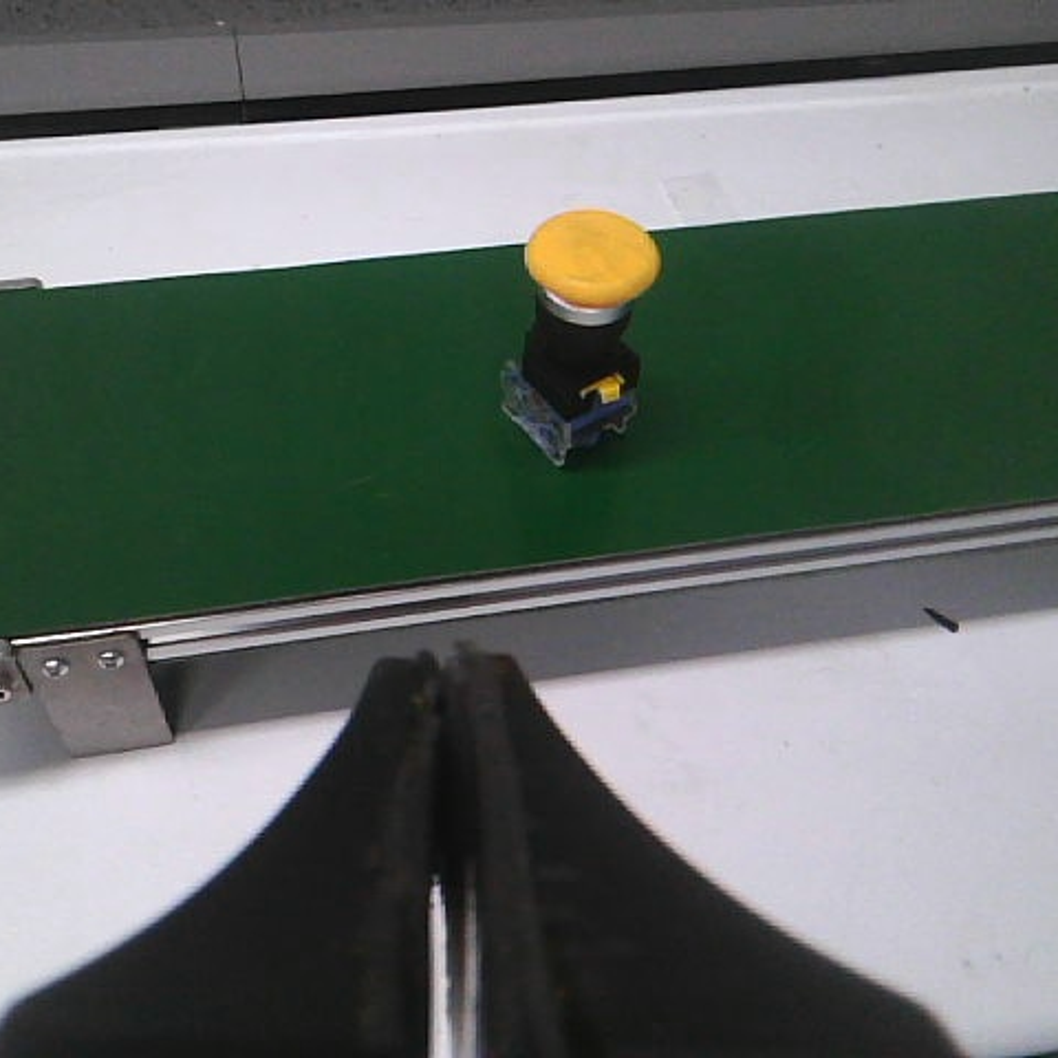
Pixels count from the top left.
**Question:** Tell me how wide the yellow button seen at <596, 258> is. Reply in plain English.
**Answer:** 0.037 metres or so.

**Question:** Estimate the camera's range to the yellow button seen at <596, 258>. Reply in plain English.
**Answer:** I'd estimate 0.296 metres.

